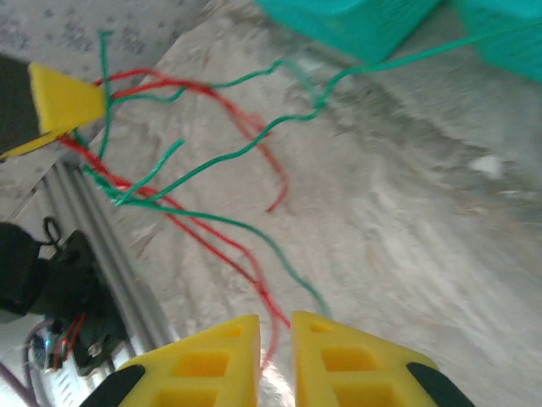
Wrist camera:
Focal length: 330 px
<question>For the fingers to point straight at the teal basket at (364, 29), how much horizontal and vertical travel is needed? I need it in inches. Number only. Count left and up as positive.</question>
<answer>[-3.1, +3.4]</answer>
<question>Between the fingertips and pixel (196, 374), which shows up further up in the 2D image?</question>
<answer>the fingertips</answer>
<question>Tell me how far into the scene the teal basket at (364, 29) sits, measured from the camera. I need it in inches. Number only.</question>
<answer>11.0</answer>
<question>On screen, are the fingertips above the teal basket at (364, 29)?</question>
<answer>no</answer>
